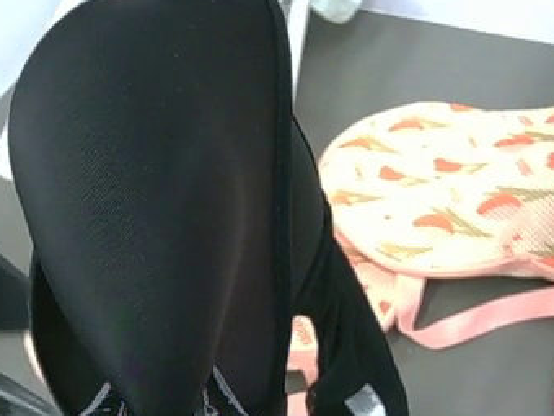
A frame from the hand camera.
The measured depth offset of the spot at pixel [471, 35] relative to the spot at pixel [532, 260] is 0.208 metres.
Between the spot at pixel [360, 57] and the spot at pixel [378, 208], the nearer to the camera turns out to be the spot at pixel [378, 208].
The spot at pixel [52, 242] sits 0.112 metres from the camera.
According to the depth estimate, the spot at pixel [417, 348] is 0.486 metres from the camera.
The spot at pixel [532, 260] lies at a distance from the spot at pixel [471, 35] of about 0.293 metres.
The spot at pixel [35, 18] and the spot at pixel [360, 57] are 0.464 metres apart.
